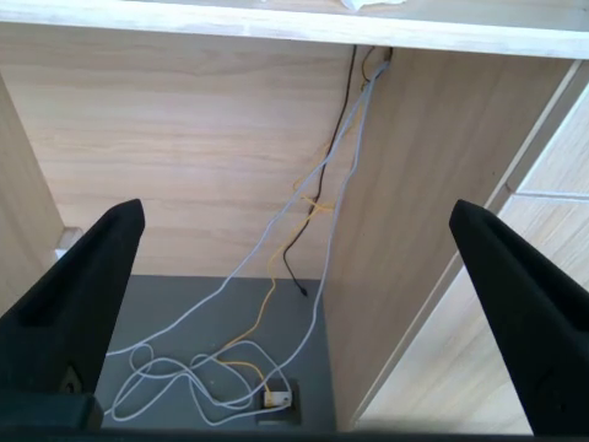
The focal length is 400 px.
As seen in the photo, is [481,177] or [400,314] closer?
[481,177]

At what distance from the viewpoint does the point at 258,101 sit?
2.727ft

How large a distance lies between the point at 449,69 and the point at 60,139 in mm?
783

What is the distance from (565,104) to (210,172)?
74.1 centimetres

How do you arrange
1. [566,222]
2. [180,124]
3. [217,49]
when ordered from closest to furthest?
[566,222]
[217,49]
[180,124]

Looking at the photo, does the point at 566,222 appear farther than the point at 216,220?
No

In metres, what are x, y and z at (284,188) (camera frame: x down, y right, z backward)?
(-0.077, -0.025, -0.993)

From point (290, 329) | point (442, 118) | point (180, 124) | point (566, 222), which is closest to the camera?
point (566, 222)

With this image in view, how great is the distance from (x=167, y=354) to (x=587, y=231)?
95.1 centimetres

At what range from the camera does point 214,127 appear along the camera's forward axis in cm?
86.9

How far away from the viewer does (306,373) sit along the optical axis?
3.494 ft

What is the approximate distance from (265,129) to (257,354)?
58.4 centimetres

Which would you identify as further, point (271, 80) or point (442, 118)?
point (271, 80)

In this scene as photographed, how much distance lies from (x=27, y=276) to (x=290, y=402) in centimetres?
67.6

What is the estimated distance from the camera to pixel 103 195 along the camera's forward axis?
0.99 meters

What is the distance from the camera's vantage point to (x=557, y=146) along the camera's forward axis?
343 mm

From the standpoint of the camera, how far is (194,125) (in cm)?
86.5

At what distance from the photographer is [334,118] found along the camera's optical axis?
2.832 feet

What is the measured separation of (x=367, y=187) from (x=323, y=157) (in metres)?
0.15

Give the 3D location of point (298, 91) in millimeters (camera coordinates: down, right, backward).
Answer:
(-255, 9, -821)

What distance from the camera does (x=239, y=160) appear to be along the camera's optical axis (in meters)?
0.93

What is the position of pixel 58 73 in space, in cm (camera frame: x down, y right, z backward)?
(-28.4, -45.4, -77.1)

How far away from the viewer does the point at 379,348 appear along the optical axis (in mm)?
719
